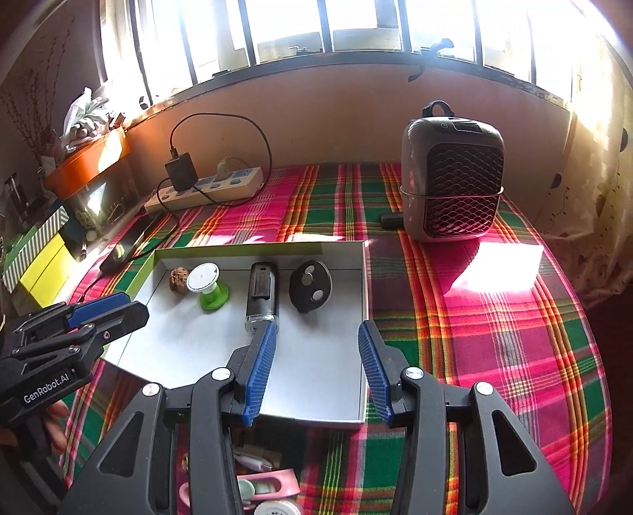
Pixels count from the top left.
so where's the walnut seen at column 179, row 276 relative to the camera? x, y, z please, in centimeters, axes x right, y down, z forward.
(-14.0, 1.1, 22.3)

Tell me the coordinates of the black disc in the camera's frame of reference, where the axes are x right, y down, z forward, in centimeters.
(-0.3, 1.2, 19.3)

